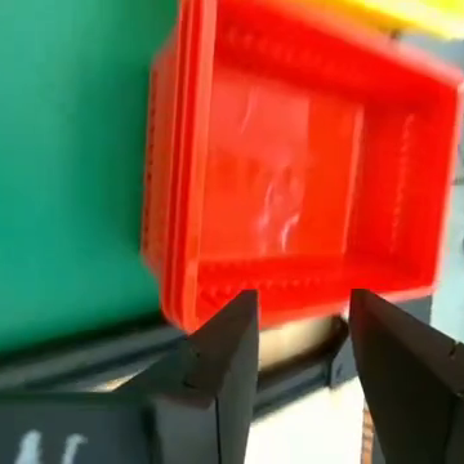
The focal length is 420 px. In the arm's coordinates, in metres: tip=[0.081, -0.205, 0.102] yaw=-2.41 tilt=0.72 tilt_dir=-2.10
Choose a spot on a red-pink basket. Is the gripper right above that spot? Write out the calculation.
Red-pink basket: pixel (299, 168)
Going straight down, the gripper lands at: (140, 248)
Offset right in the picture ≈ 0.093 m
Offset up in the picture ≈ 0.036 m
Picture right, in the arm's axes = (cos(yaw), sin(yaw)) = (cos(-2.41), sin(-2.41)) = (-0.744, -0.668)
Picture up, in the arm's axes = (-sin(yaw), cos(yaw)) = (0.668, -0.744)
Move = offset right × picture right + offset up × picture up = 0.093 × (-0.744, -0.668) + 0.036 × (0.668, -0.744) = (-0.045, -0.089) m
Goal = tip + move = (0.081, -0.205) + (-0.045, -0.089) = (0.036, -0.294) m
Length of the move = √((-0.045)² + (-0.089)²) = 0.100 m
Lined up (within 0.02 m)? 0.100 ≥ 0.02, so no
